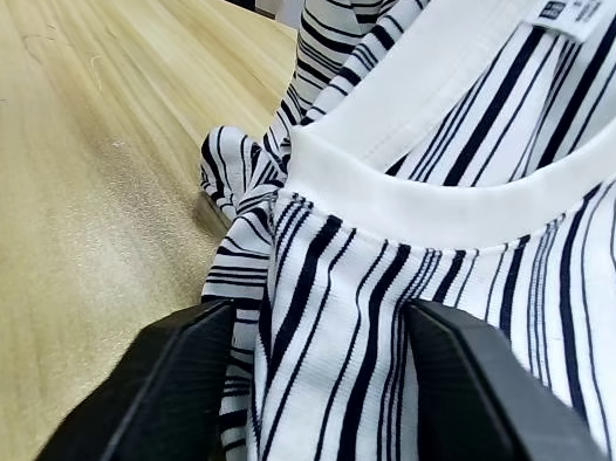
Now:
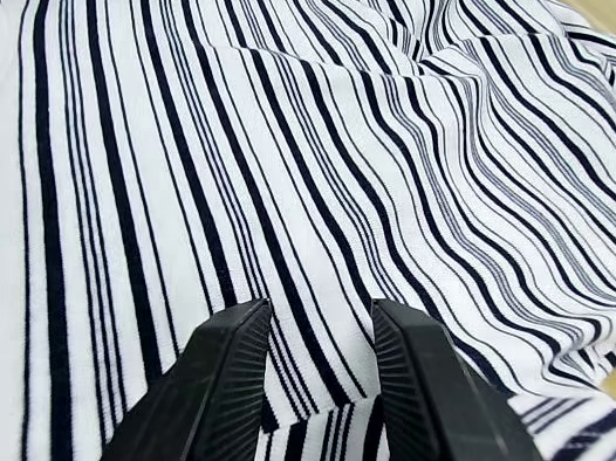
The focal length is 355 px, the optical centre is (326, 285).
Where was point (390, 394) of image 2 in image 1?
on the gripper
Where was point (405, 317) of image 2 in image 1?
on the gripper
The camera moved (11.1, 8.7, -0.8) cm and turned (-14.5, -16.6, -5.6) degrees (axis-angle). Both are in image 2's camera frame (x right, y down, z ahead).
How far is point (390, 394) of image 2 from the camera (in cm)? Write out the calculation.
Same point in image 1: it moves with the camera, so can't triangulate
Depth by eye ≈ 7.6 cm
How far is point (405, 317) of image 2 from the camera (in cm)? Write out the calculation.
Same point in image 1: it moves with the camera, so can't triangulate
Depth by eye ≈ 7.8 cm
